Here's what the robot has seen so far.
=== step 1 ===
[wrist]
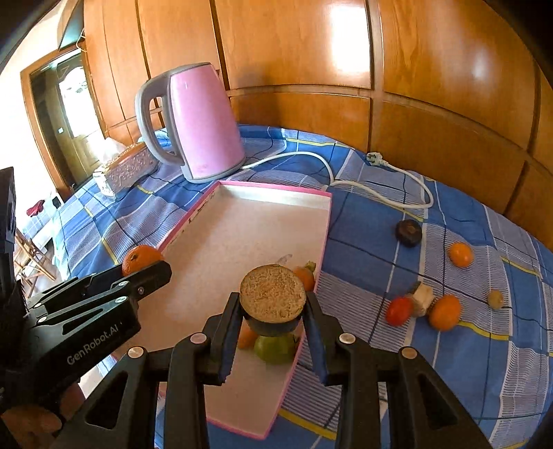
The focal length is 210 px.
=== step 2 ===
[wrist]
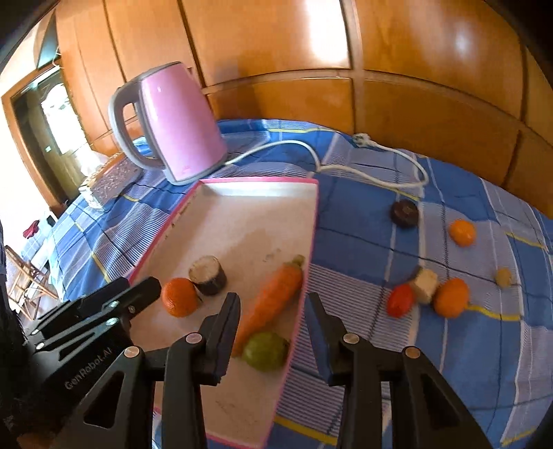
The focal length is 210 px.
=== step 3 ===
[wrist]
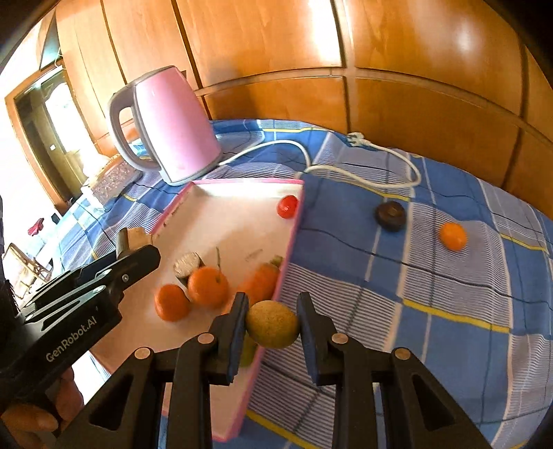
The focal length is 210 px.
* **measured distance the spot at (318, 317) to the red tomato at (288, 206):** 17.5 cm
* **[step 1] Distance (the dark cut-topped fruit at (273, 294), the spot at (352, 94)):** 43.7 cm
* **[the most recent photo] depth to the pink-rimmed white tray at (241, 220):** 27.7 cm
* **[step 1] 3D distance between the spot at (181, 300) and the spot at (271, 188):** 19.9 cm
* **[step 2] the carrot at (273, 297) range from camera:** 16.9 cm
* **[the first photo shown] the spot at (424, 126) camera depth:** 29.3 cm
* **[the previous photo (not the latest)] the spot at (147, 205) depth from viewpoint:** 36.0 cm
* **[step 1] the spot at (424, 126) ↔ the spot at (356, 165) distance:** 17.6 cm
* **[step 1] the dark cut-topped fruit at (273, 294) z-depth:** 10.2 cm
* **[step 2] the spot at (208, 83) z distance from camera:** 41.8 cm
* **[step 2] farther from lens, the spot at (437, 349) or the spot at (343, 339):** the spot at (437, 349)
